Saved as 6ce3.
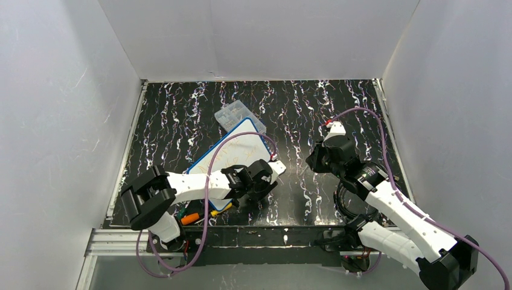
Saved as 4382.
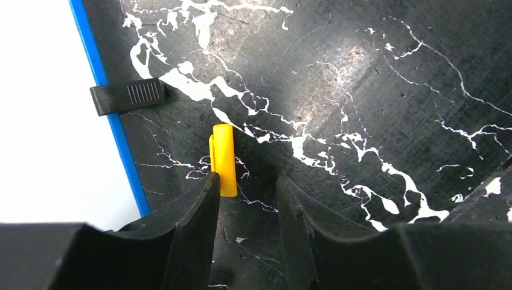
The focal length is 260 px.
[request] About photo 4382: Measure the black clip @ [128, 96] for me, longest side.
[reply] 3.4 centimetres
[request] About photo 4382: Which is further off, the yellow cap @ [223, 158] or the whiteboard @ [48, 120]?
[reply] the yellow cap
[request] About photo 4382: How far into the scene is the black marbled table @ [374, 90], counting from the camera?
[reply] 14.7 centimetres
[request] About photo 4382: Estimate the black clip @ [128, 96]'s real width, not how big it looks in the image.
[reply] 1.3 centimetres
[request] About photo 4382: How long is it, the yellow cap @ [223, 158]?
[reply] 4.2 centimetres
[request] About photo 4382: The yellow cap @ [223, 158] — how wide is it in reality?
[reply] 1.5 centimetres
